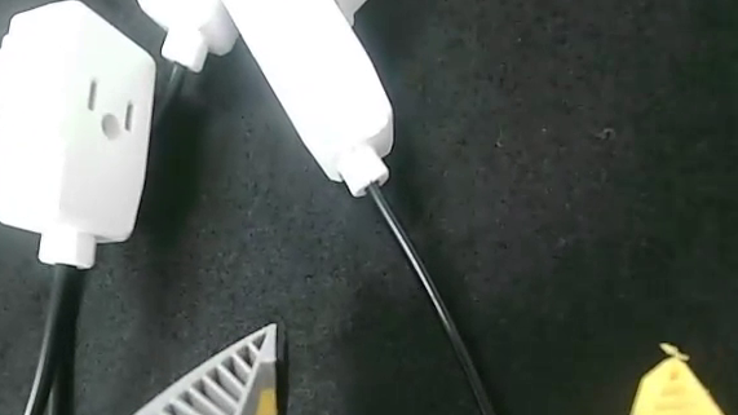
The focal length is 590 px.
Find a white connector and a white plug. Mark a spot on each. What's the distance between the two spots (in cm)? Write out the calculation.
White connector: pixel (308, 52), depth ≈ 12.9 cm
White plug: pixel (67, 84), depth ≈ 12.6 cm
Gap in the image plane ≈ 5.2 cm
Depth gap = 12.9 − 12.6 = 0.3 cm
Total distance = √(gap in the image plane² + depth gap²) = √(5.2² + 0.3²) = 5.2 cm
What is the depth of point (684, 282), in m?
0.134
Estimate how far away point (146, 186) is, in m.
0.159
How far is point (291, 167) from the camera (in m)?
0.153
